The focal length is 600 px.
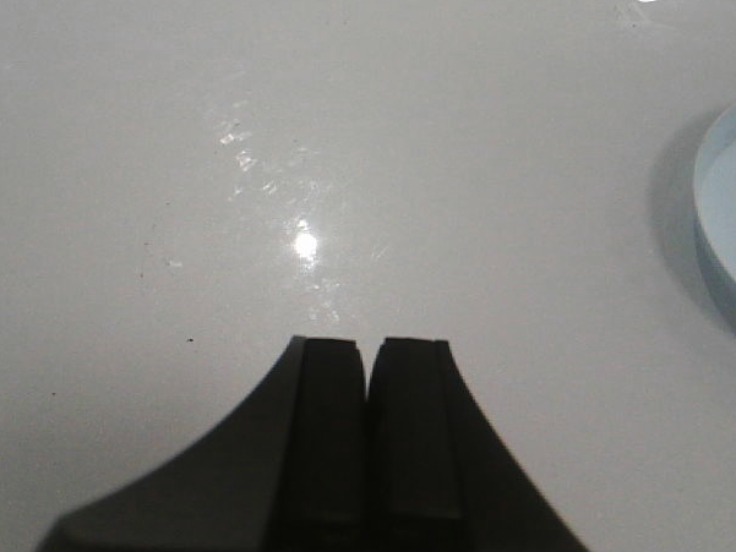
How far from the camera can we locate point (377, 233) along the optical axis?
1.145ft

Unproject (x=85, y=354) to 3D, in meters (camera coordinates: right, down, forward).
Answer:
(-0.153, 0.042, 0.330)

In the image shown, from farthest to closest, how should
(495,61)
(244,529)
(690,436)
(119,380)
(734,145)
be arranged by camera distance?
(495,61) → (734,145) → (119,380) → (690,436) → (244,529)

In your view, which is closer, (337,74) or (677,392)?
(677,392)

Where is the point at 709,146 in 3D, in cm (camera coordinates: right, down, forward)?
(19.9, -7.6, 34.8)

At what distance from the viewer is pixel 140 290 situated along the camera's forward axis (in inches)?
13.54

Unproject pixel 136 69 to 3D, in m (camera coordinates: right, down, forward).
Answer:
(-0.164, -0.147, 0.423)

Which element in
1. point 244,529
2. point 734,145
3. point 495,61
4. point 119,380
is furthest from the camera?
point 495,61

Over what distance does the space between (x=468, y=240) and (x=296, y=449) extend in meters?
0.272

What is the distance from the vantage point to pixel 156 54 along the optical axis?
428 millimetres

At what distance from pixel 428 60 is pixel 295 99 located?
3.72 inches

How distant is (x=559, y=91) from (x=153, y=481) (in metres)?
0.375

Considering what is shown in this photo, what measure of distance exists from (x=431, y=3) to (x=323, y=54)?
0.090 meters

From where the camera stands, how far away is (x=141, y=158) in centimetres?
38.7

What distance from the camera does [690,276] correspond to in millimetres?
323

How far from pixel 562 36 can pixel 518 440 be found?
0.275 meters

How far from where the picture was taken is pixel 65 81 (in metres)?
0.422

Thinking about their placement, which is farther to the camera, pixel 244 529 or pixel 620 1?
pixel 620 1

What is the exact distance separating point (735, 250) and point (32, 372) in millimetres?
384

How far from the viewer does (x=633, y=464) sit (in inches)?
11.19

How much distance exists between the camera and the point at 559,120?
0.375m

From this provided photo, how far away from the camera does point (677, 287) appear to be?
0.321m
